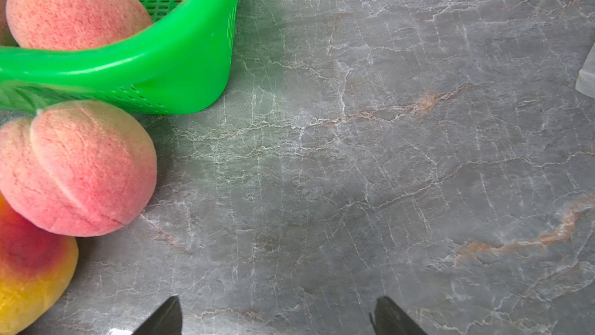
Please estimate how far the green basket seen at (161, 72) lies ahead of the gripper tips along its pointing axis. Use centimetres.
4
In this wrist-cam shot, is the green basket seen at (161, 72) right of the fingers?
No
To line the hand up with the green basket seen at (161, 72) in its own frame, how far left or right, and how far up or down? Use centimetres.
left by 5, then up by 8
